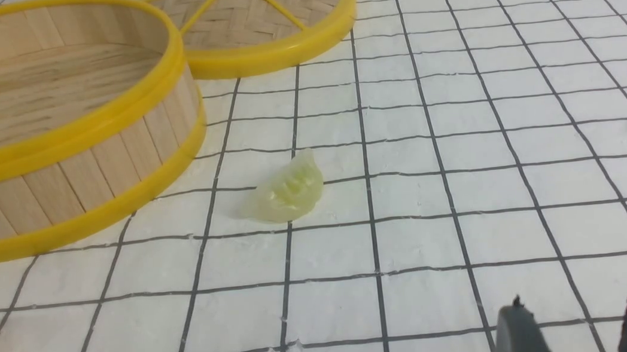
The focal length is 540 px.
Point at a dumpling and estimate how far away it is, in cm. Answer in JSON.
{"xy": [285, 190], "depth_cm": 31.8}
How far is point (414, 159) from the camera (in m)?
0.354
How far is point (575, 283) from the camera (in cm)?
27.2
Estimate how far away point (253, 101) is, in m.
0.418
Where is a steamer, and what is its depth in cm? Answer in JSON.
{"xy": [79, 139], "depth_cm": 29.2}
